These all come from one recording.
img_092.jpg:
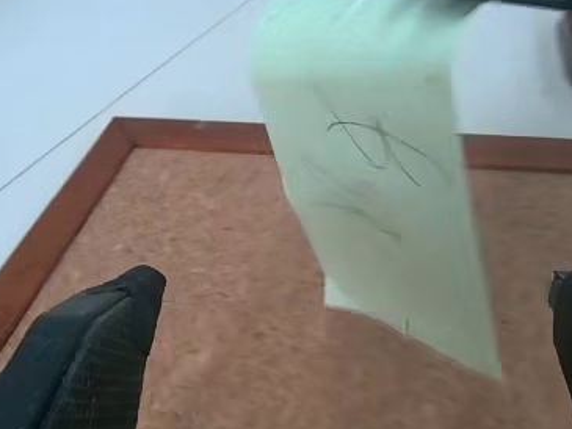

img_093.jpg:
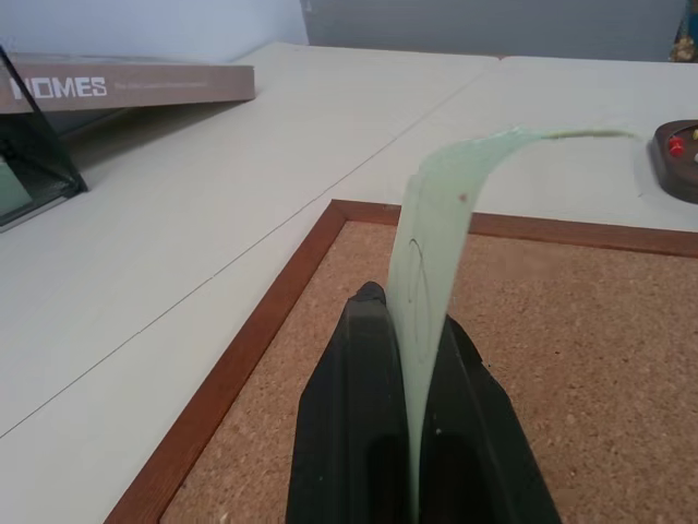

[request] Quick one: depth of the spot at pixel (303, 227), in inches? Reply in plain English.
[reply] 11 inches, roughly.
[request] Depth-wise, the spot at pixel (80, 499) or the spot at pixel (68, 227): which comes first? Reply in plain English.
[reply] The spot at pixel (80, 499), it seems.
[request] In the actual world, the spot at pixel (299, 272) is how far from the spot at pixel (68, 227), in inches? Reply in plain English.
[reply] 9 inches or so.
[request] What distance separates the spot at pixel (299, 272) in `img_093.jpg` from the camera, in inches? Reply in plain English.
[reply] Estimated at 9 inches.
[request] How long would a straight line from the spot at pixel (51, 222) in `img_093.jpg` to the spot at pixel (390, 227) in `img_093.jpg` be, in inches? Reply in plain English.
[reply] Somewhere around 12 inches.
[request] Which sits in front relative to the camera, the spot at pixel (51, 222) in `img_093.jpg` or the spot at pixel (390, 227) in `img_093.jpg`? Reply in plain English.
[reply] The spot at pixel (390, 227) in `img_093.jpg`, I think.
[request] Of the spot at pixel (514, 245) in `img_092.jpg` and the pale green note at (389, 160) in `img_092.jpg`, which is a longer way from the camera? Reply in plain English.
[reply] My answer is the spot at pixel (514, 245) in `img_092.jpg`.
